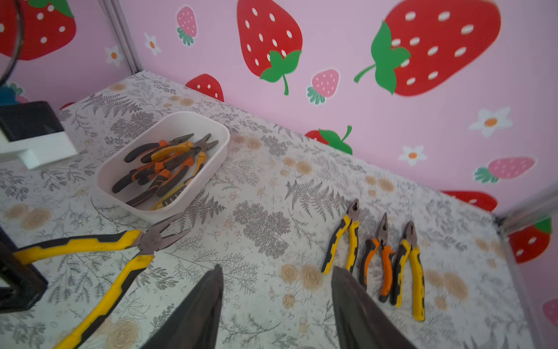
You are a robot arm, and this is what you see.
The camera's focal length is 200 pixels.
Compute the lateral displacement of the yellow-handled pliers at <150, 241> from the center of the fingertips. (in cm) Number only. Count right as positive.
-13.0
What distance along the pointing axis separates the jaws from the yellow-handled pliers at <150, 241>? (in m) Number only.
0.086
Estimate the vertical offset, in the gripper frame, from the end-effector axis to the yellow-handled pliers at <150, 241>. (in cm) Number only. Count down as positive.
6.2
